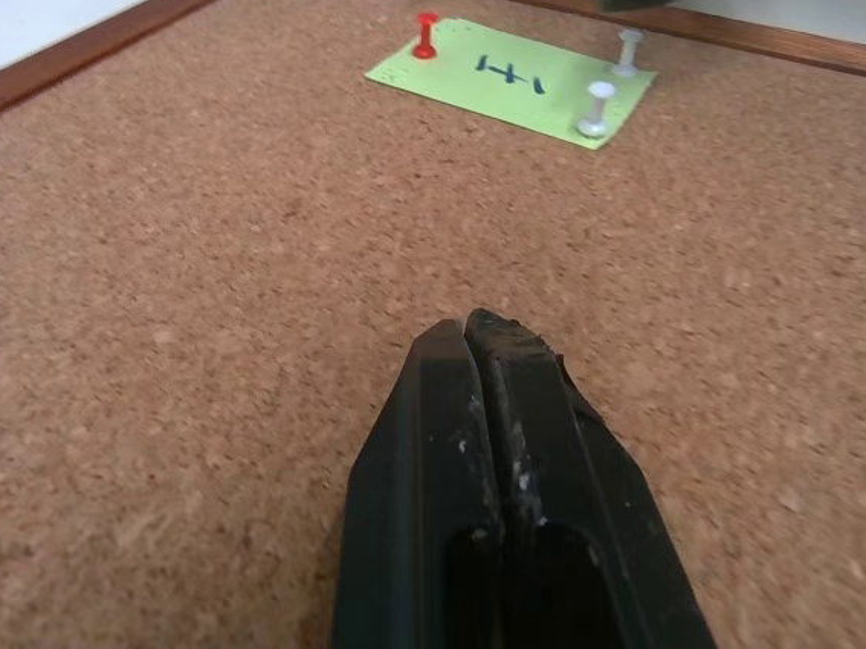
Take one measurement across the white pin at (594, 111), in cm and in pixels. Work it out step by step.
Actual size ≈ 1.4 cm
Endpoints: (590, 137), (601, 81)
Apparent size = √((601 - 590)² + (137 - 81)²) = 57 px
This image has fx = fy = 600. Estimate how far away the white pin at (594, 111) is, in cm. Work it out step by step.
Depth = focal length · actual size / apparent size = 600 · 1.4 / 57 = 14.7 cm
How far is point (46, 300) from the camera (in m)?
0.12
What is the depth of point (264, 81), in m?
0.17
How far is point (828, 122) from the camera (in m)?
0.16
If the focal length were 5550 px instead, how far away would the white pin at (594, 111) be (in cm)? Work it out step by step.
Depth = focal length · actual size / apparent size = 5550 · 1.4 / 57 = 136.3 cm
